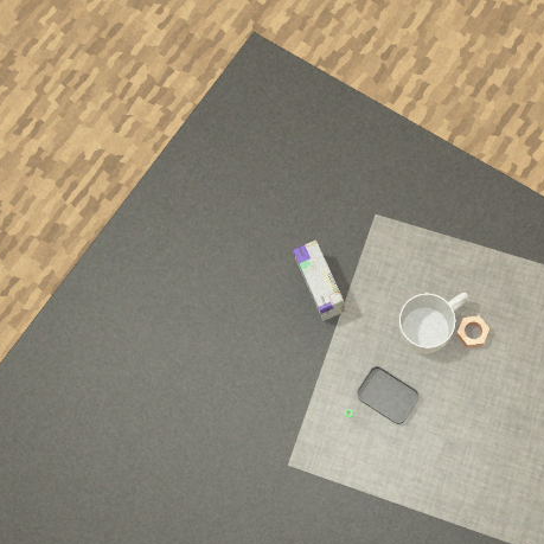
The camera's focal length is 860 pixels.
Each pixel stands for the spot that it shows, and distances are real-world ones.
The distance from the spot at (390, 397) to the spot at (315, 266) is 8 inches.
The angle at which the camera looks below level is 72°.
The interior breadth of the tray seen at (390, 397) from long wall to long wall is 2 inches.
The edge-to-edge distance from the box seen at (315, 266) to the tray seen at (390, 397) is 4 inches.
